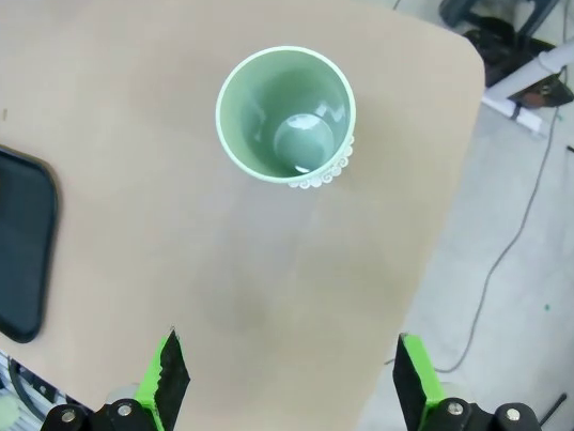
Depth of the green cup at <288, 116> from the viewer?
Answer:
about 37.7 centimeters
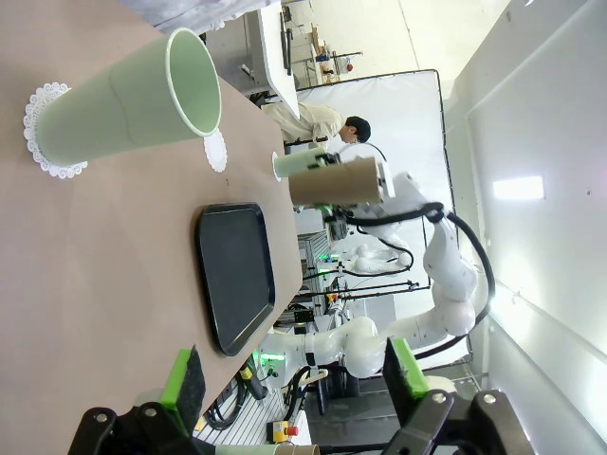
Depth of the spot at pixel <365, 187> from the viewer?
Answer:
about 58.6 centimeters
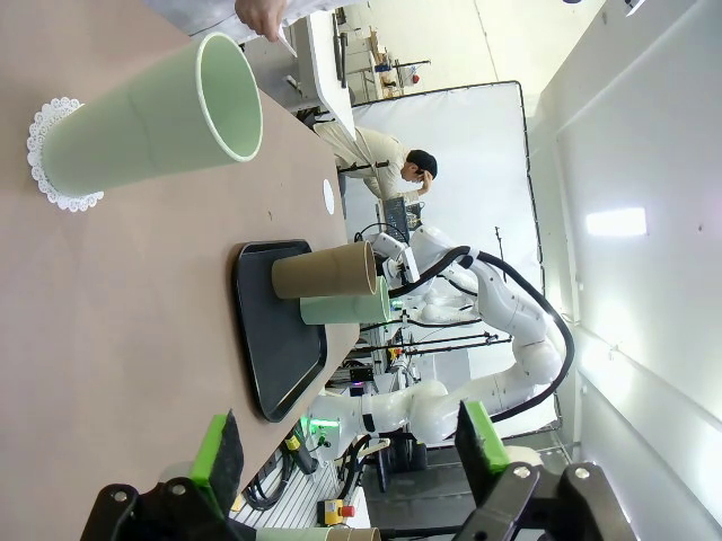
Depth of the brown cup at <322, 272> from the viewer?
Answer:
about 60.9 centimeters
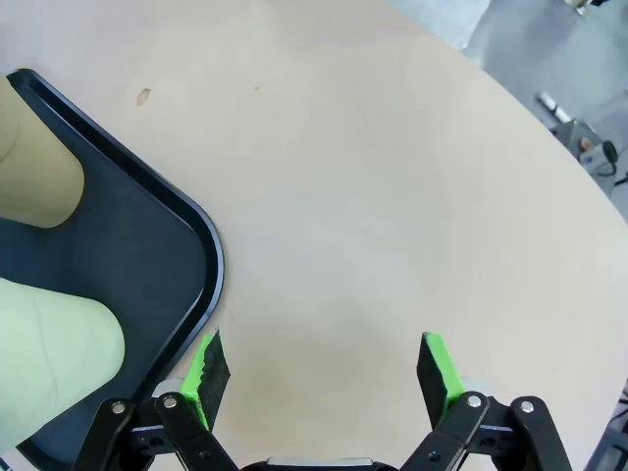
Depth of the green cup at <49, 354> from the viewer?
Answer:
about 11.8 centimeters
